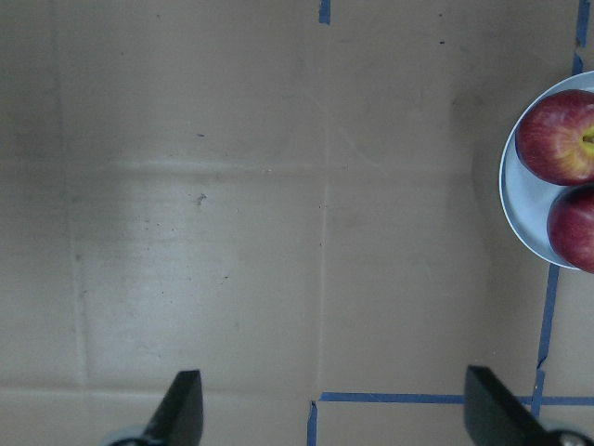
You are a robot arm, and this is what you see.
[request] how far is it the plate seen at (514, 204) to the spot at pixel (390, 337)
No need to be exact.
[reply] About 18 cm.
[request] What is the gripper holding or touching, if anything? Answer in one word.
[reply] Nothing
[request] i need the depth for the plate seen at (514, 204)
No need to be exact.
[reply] About 41 cm.
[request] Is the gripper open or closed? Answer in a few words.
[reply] It is open.
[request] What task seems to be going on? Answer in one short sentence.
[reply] The robot may be about to pick up or place fruit at the plate, but the task isn't clear from this view.
